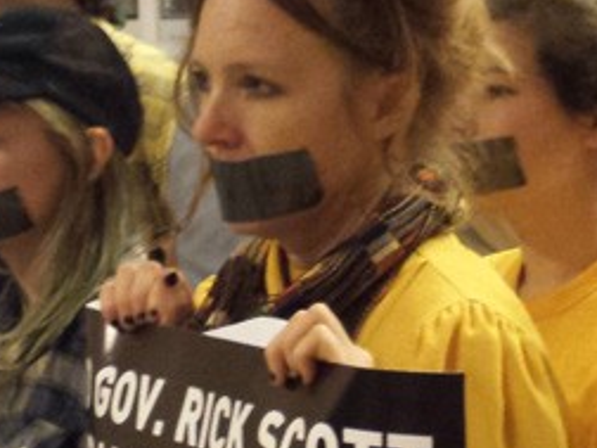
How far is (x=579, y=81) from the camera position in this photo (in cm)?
259

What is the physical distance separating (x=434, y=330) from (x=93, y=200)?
2.78 ft

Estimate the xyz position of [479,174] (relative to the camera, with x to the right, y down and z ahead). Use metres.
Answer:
(0.23, -0.06, 2.55)

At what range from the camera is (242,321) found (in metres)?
1.89

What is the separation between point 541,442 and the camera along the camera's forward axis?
1.73 meters

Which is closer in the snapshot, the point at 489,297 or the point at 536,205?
the point at 489,297

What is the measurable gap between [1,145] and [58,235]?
0.13 m

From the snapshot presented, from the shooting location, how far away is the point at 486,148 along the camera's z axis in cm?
257

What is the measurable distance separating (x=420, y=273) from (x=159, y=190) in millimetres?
907

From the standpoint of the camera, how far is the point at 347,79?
74.0 inches

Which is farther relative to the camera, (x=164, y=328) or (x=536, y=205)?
(x=536, y=205)

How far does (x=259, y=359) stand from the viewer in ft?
5.65

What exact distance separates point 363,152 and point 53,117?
0.68m

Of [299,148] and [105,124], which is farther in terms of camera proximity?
[105,124]

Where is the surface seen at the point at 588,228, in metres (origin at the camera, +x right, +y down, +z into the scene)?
(0.36, 0.01, 2.50)

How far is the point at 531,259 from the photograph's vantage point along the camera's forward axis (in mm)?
2534

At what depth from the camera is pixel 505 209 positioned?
8.36 ft

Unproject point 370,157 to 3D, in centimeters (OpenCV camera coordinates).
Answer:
(7, -6, 189)

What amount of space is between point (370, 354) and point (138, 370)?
0.91 ft

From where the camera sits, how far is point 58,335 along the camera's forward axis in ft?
7.71

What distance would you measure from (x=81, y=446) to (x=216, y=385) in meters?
0.54
